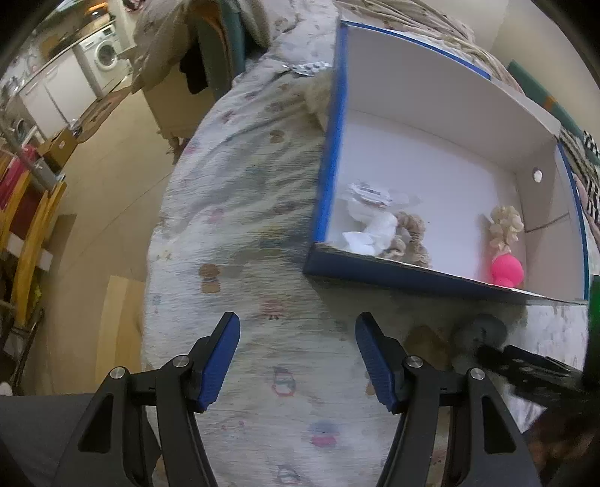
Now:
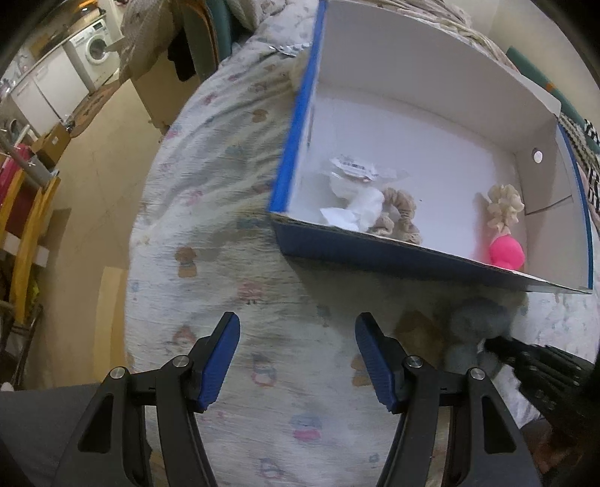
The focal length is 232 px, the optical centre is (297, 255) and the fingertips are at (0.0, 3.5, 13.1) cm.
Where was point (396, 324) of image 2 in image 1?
[405, 337]
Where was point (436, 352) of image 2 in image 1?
[442, 363]
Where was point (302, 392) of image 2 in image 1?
[320, 400]
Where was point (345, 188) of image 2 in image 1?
[362, 213]
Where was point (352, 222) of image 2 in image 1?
[369, 244]
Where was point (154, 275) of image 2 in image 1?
[176, 289]
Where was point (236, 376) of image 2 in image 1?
[257, 387]
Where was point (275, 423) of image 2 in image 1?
[294, 430]
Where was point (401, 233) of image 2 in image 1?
[412, 254]
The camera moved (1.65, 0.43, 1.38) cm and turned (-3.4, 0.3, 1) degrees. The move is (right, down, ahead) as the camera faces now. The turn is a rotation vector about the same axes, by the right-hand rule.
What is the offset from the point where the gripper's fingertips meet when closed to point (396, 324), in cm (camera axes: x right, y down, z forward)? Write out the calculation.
Match in image 1: (405, 337)
Lens distortion: too large to triangulate
Estimated depth ≈ 17.8 cm
Right of the camera ≈ 8.4 cm
Down from the camera ≈ 5.9 cm
Offset = (right, down, depth) - fingertips = (8.4, 5.9, 17.8) - (0.0, 3.5, 13.1) = (8.4, 2.4, 4.7) cm
Would the fingertips close on that exact spot? no
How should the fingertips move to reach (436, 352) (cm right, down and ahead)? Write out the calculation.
Match in image 1: (442, 363)
Lens distortion: too large to triangulate
Estimated depth ≈ 17.0 cm
Right of the camera ≈ 12.7 cm
Down from the camera ≈ 8.9 cm
Offset = (right, down, depth) - fingertips = (12.7, 8.9, 17.0) - (0.0, 3.5, 13.1) = (12.7, 5.4, 3.9) cm
Would the fingertips close on that exact spot? no
